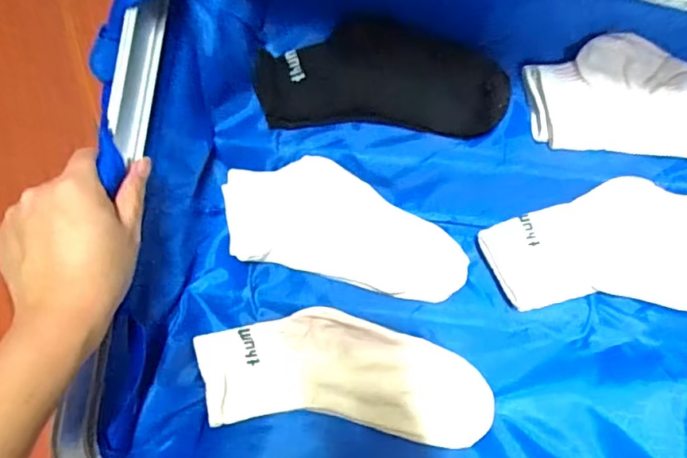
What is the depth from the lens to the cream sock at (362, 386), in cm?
44.8
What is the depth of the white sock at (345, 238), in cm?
46.8
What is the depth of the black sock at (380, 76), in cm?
49.6
